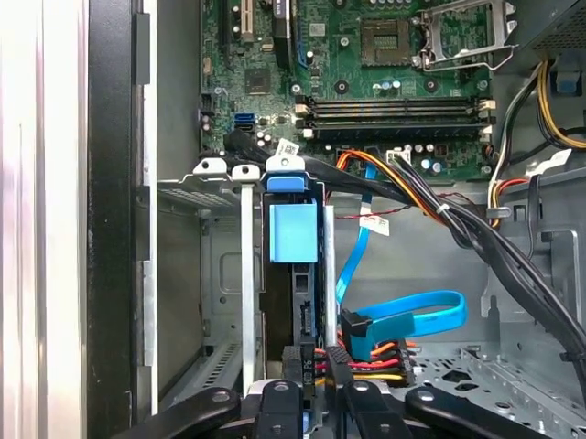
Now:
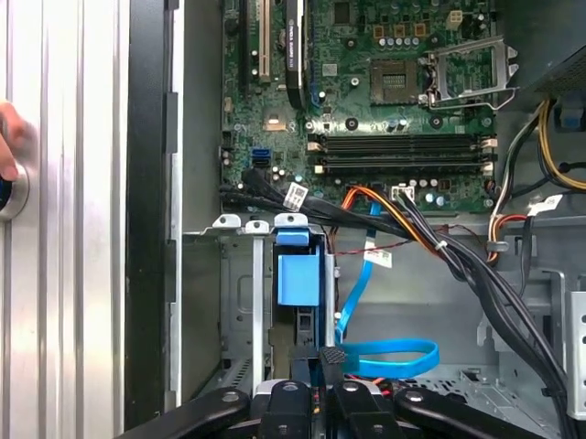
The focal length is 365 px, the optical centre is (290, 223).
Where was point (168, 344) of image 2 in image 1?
[140, 310]
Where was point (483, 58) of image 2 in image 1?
[478, 18]
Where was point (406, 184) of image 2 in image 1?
[402, 148]
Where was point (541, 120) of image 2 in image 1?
[540, 80]
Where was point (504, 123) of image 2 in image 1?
[500, 88]
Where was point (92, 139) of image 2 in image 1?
[54, 107]
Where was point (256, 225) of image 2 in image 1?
[245, 170]
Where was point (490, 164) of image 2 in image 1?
[489, 126]
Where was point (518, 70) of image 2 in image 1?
[517, 27]
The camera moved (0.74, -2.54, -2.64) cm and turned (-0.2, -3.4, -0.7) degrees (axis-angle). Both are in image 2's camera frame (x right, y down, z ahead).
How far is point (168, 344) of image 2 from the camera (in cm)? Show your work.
In image 1: (140, 310)
Lens distortion: small
Corrected for the turn = (140, 310) rotated by (0.2, 3.4, 0.7) degrees = (164, 305)
Parallax in y = 305 − 344 = -39 px
Pixels from centre = 305 − 223 = 82 px
Depth = (focal length × move down − pixels from centre × move ahead) / parallax = (365 × (-2.54) − 82 × (-2.64)) / (-39) = (-927.1 − (-216.48)) / (-39) = -710.62 / (-39) = 18.2 cm
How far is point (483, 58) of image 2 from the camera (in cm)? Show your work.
In image 1: (478, 18)
Lens distortion: small
Corrected for the turn = (478, 18) rotated by (0.2, 3.4, 0.7) degrees = (509, 12)
Parallax in y = 12 − 58 = -46 px
Pixels from centre = 12 − 223 = -211 px
Depth = (focal length × move down − pixels from centre × move ahead) / parallax = (365 × (-2.54) − (-211) × (-2.64)) / (-46) = (-927.1 − 557.04) / (-46) = -1484.14 / (-46) = 32.3 cm
